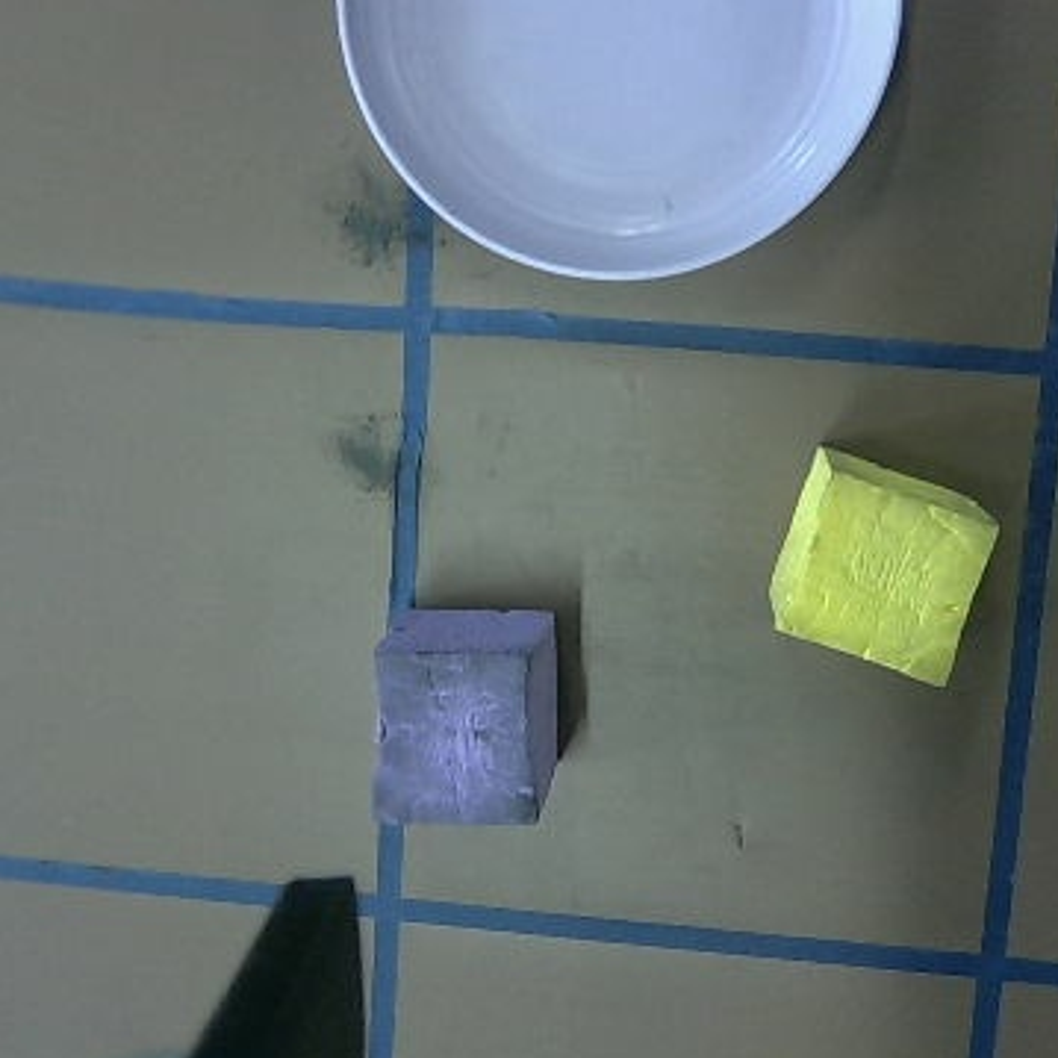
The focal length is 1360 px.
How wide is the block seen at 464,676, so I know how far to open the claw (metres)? 0.064 m.
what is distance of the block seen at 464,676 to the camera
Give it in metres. 0.476 m.
